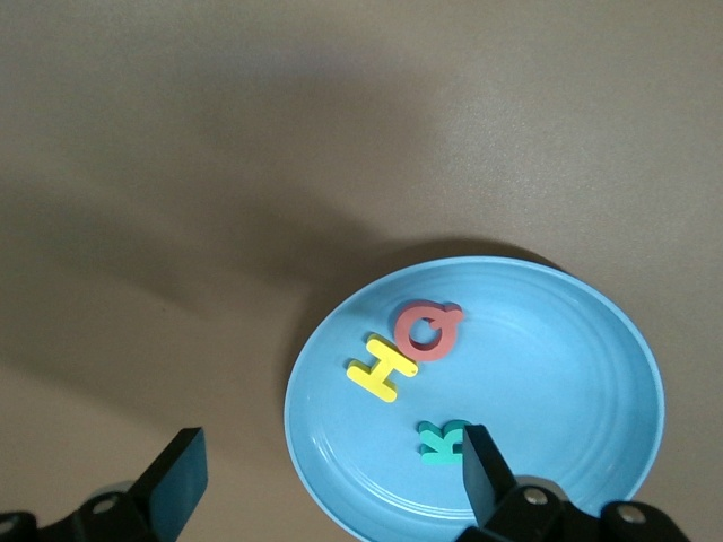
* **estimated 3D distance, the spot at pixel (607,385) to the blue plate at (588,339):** 31 mm
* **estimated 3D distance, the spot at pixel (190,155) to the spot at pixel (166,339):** 107 mm
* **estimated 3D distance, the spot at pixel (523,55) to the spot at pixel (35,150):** 246 mm
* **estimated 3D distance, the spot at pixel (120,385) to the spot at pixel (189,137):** 159 mm
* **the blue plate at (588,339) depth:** 228 mm
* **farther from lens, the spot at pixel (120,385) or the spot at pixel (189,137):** The spot at pixel (120,385)
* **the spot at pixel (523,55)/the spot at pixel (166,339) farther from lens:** The spot at pixel (166,339)
